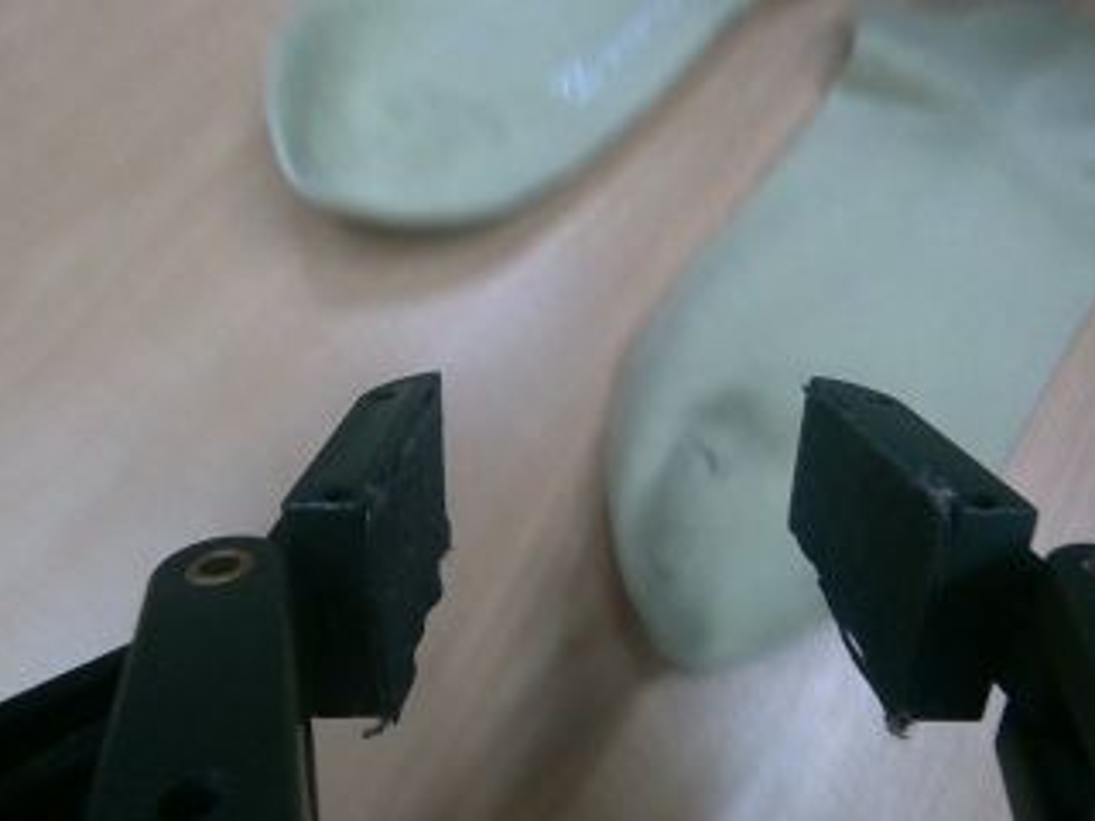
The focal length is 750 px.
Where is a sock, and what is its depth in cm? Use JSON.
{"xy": [990, 176], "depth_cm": 18.2}
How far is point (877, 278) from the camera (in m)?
0.161
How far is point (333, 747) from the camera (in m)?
0.122
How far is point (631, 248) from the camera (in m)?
0.169
